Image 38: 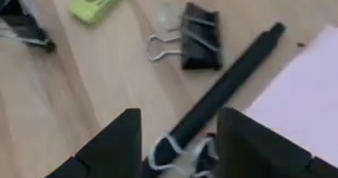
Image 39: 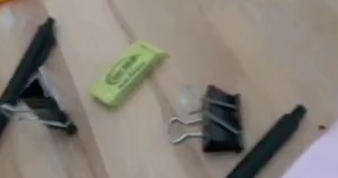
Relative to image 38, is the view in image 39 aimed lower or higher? higher
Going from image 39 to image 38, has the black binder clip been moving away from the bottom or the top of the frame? the bottom
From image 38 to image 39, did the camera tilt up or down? up
